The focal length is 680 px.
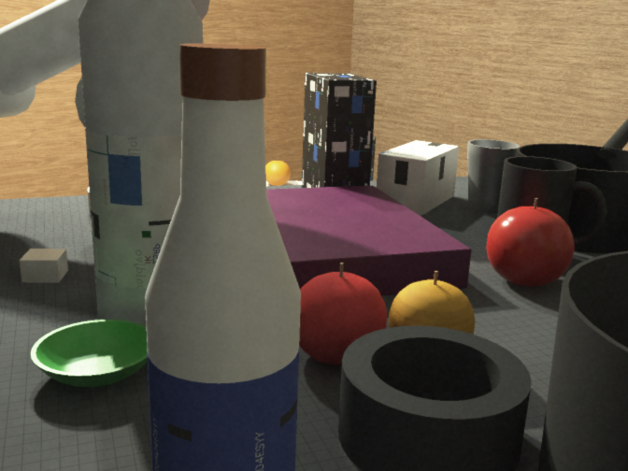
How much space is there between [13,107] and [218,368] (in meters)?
0.645

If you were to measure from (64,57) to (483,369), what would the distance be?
0.565 metres

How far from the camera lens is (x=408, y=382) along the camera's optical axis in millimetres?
447

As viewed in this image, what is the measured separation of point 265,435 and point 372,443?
12.8 centimetres

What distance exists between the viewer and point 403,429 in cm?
35.8

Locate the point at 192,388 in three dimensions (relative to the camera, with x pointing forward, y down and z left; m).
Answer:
(0.248, 0.055, 0.044)

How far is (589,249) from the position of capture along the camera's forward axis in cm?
76.1

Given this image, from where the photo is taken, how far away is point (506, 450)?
1.211 ft

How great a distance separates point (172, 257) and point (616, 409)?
19.8cm

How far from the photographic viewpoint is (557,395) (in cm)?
34.0

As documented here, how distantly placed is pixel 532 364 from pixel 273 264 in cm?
32.5

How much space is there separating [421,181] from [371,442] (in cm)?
53.6

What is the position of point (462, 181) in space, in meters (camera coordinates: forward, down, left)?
(1.076, -0.085, -0.235)

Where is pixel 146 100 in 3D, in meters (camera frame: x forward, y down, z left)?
(0.477, -0.094, 0.117)

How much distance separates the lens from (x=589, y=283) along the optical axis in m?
0.392

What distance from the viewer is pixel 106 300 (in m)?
0.533

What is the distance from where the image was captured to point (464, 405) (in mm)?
362

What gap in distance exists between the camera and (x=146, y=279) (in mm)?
518
